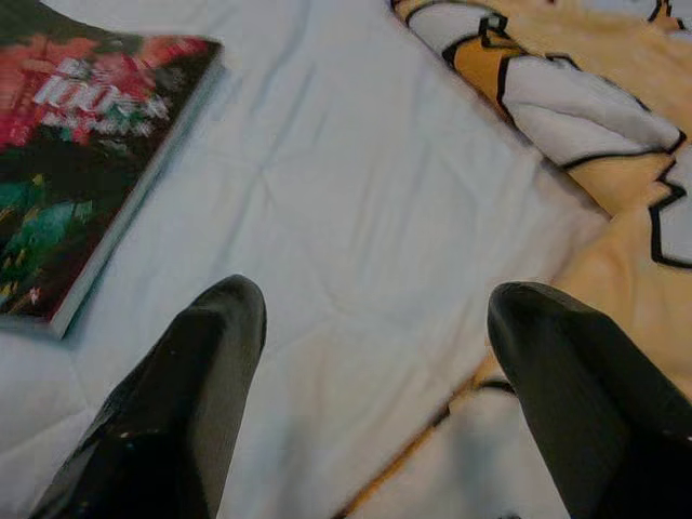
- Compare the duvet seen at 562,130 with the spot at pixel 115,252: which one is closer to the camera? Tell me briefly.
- Going with the spot at pixel 115,252.
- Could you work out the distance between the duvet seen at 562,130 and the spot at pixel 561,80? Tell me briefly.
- Just about 42 mm.
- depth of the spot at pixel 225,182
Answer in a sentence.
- It's about 245 mm away.
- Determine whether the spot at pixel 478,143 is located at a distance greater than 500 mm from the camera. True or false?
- False.
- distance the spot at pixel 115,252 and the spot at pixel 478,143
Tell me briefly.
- Close to 229 mm.
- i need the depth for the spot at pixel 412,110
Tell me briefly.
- Approximately 305 mm.
